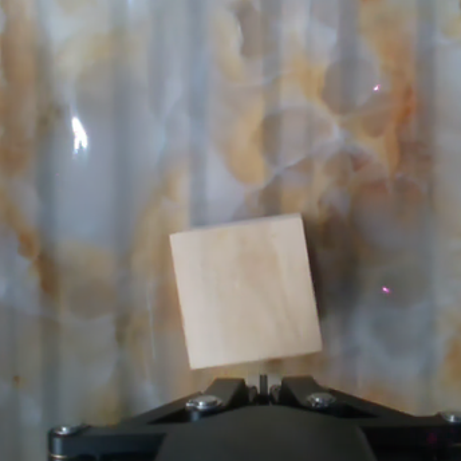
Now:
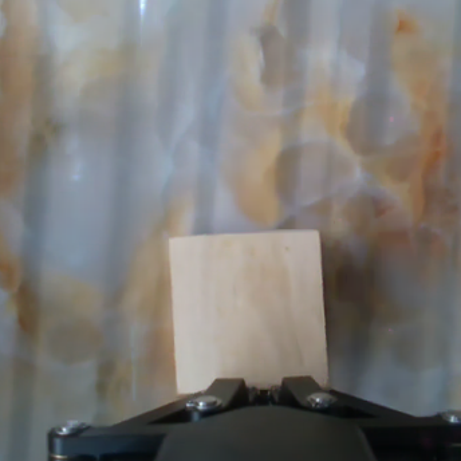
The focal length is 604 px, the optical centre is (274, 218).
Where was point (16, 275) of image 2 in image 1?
[35, 244]
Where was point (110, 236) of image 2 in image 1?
[115, 205]
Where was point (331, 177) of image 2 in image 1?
[312, 137]
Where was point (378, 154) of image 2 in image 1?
[354, 113]
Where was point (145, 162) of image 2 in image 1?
[141, 136]
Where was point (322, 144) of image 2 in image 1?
[301, 107]
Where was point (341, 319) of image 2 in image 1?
[329, 266]
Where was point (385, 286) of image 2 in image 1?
[367, 233]
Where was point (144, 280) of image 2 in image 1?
[148, 242]
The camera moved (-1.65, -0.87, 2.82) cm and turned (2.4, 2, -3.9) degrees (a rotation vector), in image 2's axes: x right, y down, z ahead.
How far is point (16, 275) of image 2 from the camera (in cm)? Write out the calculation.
Same point in image 1: (35, 244)
Lens distortion: small
Corrected for the turn = (35, 244) rotated by (-2.4, -2, 3.9) degrees = (8, 253)
Shift in y = 253 − 275 = -22 px
Pixels from centre = 253 − 218 = 35 px
Depth = (focal length × move down − pixels from centre × move ahead) / shift = (604 × (-0.87) − 35 × 2.82) / (-22) = (-525.48 − 98.7) / (-22) = -624.18 / (-22) = 28.4 cm
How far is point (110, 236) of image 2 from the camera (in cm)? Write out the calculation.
Same point in image 1: (115, 205)
Lens distortion: small
Corrected for the turn = (115, 205) rotated by (-2.4, -2, 3.9) degrees = (93, 219)
Shift in x = 93 − 110 = -17 px
Pixels from centre = 93 − 274 = -181 px
Depth = (focal length × move right − pixels from centre × move ahead) / shift = (604 × (-1.65) − (-181) × 2.82) / (-17) = (-996.6 − (-510.42)) / (-17) = -486.18 / (-17) = 28.6 cm
